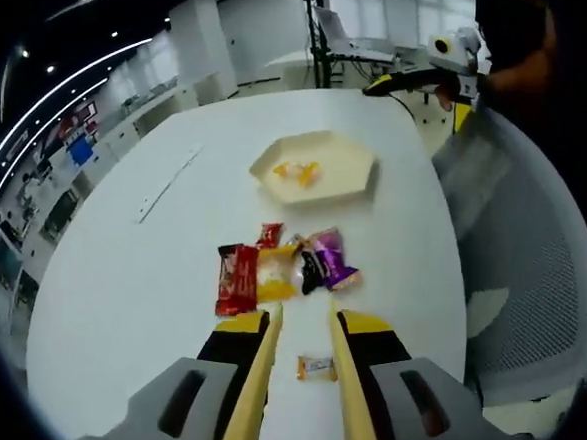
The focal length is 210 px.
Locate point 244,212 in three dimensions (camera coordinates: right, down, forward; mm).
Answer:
(-78, -12, 332)

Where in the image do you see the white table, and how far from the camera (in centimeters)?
[145, 275], 28.0 centimeters

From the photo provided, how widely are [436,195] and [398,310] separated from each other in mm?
207

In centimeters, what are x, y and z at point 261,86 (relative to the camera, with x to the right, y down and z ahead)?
(-71.8, -289.3, 389.9)

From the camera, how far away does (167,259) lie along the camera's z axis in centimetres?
29.5

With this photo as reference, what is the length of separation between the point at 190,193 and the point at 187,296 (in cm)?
22.9

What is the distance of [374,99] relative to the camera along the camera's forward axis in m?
0.597

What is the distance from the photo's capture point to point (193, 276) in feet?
0.878

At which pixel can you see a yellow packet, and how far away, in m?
(276,273), 0.228 m

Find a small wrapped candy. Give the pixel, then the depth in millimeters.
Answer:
(316, 367), 166 millimeters

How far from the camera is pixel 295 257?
0.845 ft

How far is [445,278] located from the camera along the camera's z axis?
0.203 meters

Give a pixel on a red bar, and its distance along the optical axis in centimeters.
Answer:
(234, 279), 22.8 centimeters

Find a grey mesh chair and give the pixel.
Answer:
(520,245)

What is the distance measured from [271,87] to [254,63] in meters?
0.871

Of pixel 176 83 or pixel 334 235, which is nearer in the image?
pixel 334 235

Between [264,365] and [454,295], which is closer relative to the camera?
[264,365]

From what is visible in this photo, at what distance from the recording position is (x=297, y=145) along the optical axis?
1.363ft

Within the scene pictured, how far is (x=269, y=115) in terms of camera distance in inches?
23.63

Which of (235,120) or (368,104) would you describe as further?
(235,120)

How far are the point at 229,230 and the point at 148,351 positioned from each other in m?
0.226

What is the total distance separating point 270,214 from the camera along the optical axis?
1.049 ft
